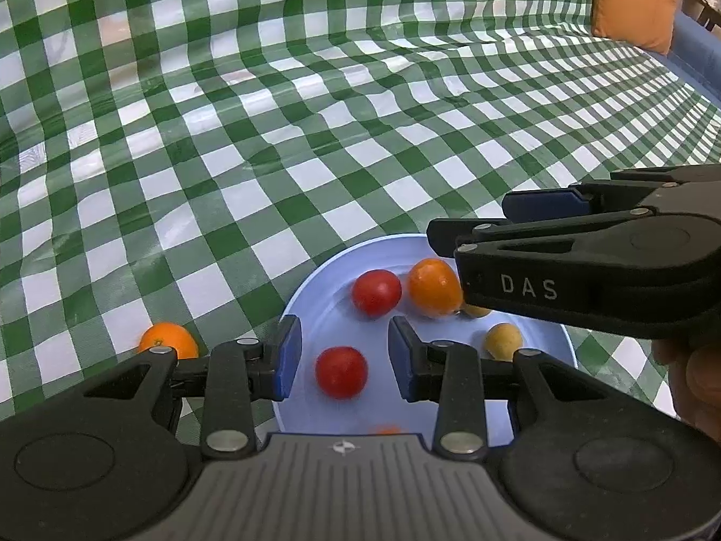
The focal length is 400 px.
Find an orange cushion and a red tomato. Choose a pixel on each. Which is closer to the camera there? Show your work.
Orange cushion: pixel (635, 2), depth ≈ 73.5 cm
Red tomato: pixel (341, 367), depth ≈ 21.8 cm
Compare the depths: 21.8 < 73.5
Closer: red tomato
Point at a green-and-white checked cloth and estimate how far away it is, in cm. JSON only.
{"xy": [192, 84], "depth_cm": 40.2}
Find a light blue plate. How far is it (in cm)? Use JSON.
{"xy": [332, 321], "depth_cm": 25.7}
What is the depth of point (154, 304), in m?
0.253
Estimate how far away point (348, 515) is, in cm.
4.4
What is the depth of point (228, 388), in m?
0.077
